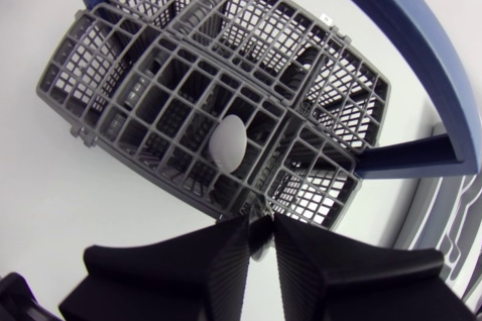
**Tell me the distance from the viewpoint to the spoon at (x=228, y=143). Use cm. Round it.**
10 centimeters

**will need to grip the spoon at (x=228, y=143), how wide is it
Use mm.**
17 millimeters

